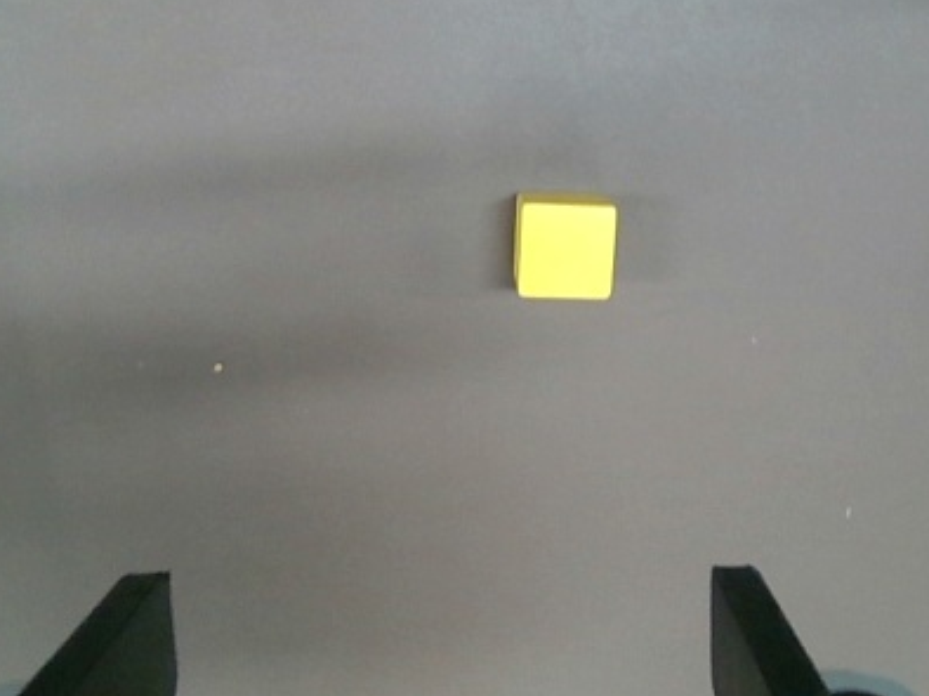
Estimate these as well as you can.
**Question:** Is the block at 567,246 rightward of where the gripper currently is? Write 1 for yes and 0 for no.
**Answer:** 1

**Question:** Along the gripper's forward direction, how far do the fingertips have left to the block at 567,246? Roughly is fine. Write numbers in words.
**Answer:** thirty-two centimetres

